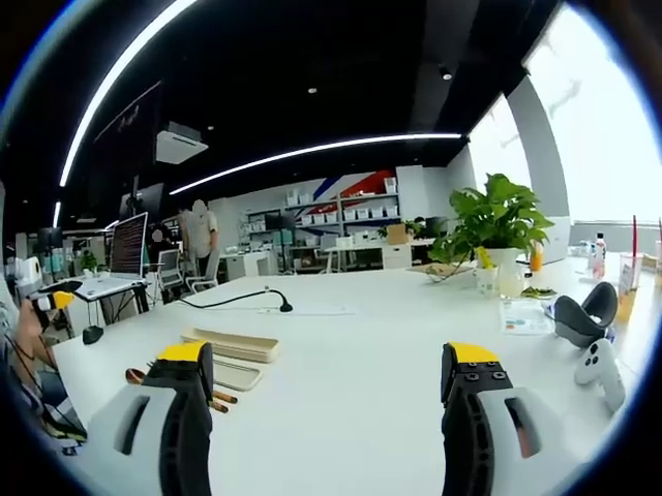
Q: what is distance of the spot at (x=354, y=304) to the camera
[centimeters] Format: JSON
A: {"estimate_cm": 62.4}
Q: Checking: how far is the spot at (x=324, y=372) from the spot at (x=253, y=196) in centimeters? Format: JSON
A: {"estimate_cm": 591.7}
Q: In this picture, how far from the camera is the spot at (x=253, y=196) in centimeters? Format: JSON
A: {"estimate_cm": 563.5}
